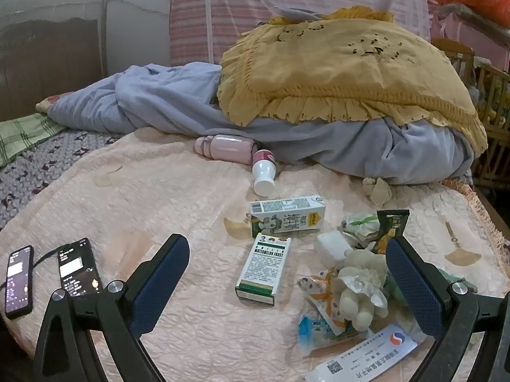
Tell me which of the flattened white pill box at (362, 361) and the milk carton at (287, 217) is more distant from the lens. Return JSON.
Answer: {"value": "milk carton"}
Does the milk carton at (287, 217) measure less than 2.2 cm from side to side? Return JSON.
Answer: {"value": false}
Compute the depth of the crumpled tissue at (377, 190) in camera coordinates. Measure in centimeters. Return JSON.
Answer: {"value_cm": 42}
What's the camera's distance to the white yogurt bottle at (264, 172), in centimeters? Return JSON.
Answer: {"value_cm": 46}
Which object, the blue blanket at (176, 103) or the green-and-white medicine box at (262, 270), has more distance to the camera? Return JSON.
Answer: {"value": "blue blanket"}
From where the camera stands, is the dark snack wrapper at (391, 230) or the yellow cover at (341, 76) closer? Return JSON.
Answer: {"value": "dark snack wrapper"}
